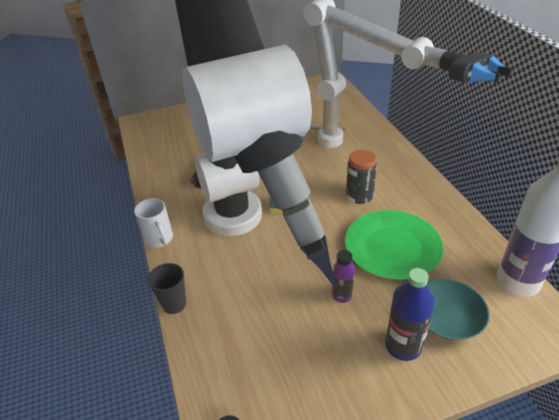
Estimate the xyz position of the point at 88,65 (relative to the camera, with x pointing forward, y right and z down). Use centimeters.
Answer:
(229.8, -88.5, -67.0)

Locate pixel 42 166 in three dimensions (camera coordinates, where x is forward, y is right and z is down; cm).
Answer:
(265.9, -127.3, -23.2)

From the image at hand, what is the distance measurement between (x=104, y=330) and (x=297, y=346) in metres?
1.158

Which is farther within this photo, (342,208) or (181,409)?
(342,208)

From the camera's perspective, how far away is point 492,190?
1.504 meters

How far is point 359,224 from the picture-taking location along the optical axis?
116.8 cm

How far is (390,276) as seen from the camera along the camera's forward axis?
3.422ft

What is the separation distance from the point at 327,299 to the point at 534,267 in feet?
1.332

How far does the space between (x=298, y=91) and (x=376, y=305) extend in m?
0.599

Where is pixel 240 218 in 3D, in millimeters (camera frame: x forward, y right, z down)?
(1172, -92, 20)

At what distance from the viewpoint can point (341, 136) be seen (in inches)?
55.68

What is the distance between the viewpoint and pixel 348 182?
1214 millimetres

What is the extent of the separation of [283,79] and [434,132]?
130.9 cm

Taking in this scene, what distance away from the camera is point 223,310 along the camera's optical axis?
1019mm

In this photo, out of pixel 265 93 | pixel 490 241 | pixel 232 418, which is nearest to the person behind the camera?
pixel 265 93

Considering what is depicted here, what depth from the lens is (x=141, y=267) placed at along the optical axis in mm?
2086

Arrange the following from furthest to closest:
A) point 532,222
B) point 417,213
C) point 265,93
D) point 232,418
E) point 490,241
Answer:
point 417,213 > point 490,241 > point 532,222 > point 232,418 > point 265,93

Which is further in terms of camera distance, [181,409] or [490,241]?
[490,241]

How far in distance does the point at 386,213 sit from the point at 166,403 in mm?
994

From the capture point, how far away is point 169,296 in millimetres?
967

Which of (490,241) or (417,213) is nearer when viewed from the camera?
(490,241)

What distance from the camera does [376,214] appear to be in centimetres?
118.9

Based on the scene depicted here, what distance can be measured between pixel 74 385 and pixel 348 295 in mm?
1169
